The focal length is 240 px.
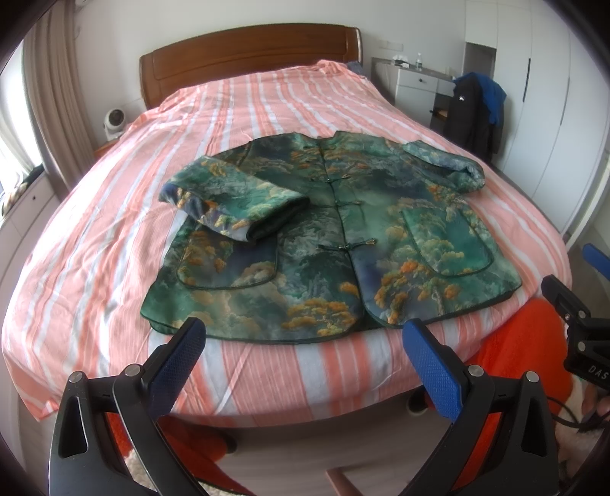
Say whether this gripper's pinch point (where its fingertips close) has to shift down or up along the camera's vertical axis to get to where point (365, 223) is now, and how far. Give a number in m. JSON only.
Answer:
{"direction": "up", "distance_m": 0.080}

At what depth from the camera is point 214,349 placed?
0.821 ft

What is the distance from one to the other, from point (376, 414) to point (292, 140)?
0.912 metres

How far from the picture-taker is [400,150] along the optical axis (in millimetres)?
551

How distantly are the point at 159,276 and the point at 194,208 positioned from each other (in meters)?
0.127

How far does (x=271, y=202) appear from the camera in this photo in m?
0.353

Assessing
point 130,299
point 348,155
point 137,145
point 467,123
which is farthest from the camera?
point 467,123

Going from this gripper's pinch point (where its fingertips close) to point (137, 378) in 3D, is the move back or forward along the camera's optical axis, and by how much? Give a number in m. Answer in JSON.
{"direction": "back", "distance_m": 0.073}

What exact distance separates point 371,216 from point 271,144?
37.3cm

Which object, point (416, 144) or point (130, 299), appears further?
point (416, 144)

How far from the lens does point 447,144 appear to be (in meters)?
0.668

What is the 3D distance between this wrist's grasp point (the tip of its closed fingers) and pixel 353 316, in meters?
0.135

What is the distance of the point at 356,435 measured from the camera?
0.593 metres

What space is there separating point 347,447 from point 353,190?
766 mm

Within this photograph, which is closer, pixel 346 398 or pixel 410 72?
pixel 346 398

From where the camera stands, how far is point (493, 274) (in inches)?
10.62

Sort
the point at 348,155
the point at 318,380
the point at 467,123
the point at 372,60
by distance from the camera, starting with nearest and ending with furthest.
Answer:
the point at 318,380 < the point at 348,155 < the point at 467,123 < the point at 372,60

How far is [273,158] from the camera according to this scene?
533 millimetres

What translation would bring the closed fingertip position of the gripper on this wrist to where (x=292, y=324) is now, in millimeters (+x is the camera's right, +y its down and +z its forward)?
(-11, 43, 119)

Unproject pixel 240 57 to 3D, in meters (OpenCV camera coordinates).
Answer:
(-0.485, -1.527, 1.322)

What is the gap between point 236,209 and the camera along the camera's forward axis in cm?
34.8

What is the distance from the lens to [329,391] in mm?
243

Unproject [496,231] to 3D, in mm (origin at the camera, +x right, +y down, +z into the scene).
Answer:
(426, -48, 387)

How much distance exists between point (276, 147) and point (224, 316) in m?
0.477

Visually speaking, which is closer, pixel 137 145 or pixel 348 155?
pixel 348 155

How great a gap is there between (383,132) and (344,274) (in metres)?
0.687

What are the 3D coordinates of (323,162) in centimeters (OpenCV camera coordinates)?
(4.8, -21.2, 52.5)
